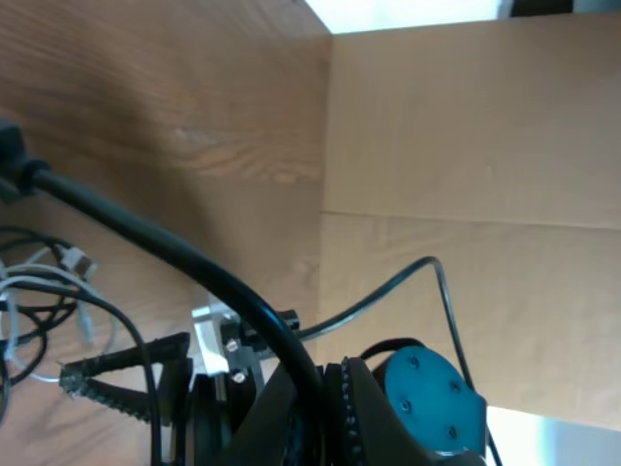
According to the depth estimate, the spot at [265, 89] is 689 millimeters from the camera.
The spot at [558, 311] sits 841 millimeters from the camera.
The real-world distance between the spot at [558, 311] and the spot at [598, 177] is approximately 276 millimeters.
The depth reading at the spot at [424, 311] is 938 millimeters.
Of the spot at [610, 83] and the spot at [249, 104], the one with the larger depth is the spot at [610, 83].
